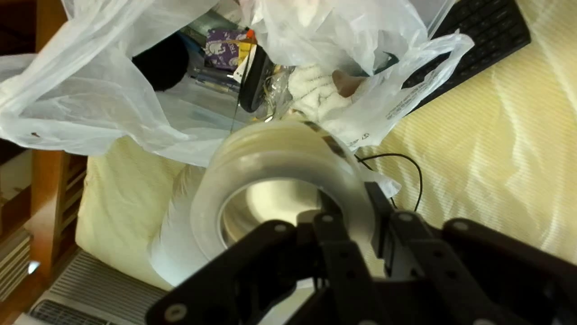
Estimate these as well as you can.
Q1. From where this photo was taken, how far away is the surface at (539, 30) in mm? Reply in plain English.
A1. The depth at the surface at (539, 30) is 579 millimetres.

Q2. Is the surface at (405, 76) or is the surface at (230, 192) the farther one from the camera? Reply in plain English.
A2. Of the surface at (405, 76) and the surface at (230, 192), the more remote from the camera is the surface at (405, 76).

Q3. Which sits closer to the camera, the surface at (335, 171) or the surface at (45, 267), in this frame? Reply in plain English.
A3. Of the two, the surface at (335, 171) and the surface at (45, 267), the one nearest the camera is the surface at (335, 171).

